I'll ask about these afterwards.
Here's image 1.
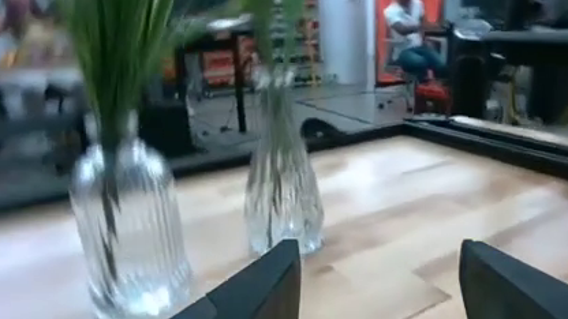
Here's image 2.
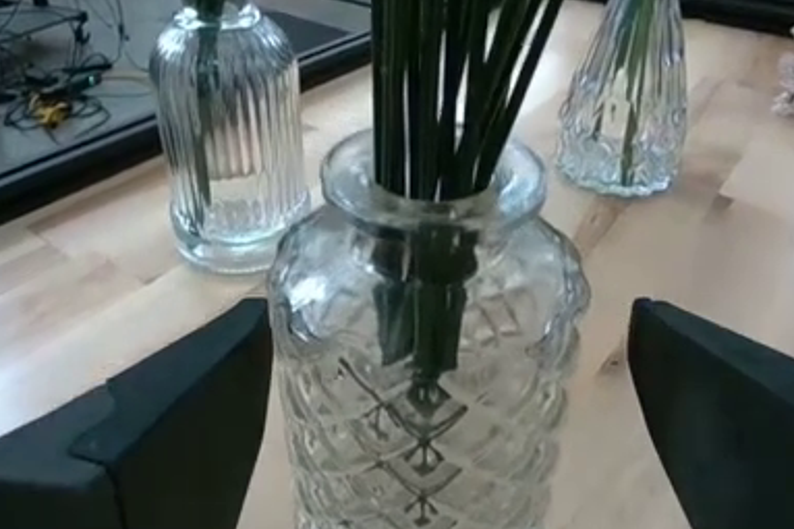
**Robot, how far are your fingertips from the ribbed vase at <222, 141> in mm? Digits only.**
193

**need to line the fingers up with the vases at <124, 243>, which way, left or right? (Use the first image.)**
left

